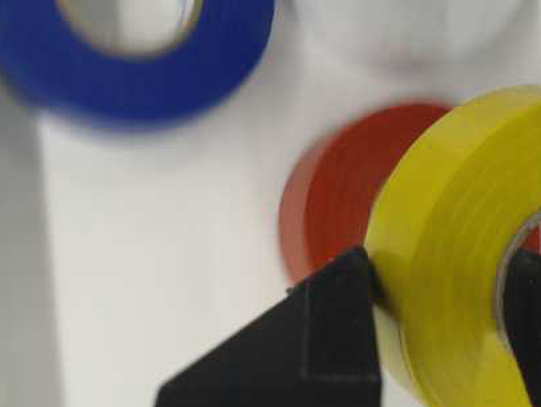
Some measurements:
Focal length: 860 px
Measured from the camera, the surface at (x=117, y=121) is 21.9 centimeters away.
The depth of the surface at (x=114, y=52) is 22.1 centimeters.
In the real scene, the surface at (x=103, y=221) and the surface at (x=192, y=153) are separated by 3.1 centimeters, point to point.
